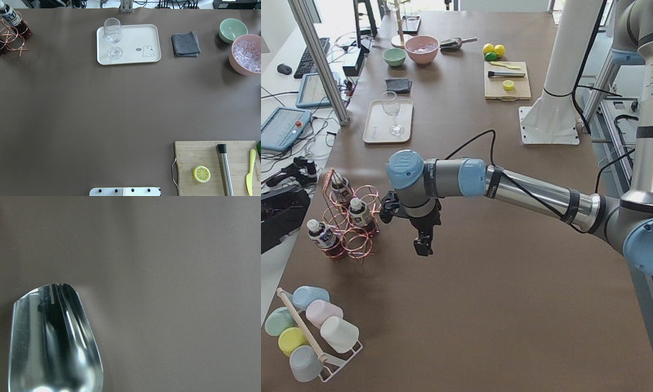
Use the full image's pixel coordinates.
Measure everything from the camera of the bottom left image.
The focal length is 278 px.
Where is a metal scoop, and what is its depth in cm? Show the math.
Pixel: (54, 354)
Edges: (10, 343), (95, 343)
Span in the image = 95 - 10 = 85 px
Actual span ≈ 8.8 cm
Distance = focal length * actual span / span in the image = 278 * 8.8 / 85 = 28.8 cm
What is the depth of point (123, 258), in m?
0.32
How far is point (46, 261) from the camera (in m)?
0.32
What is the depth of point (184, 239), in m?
0.32
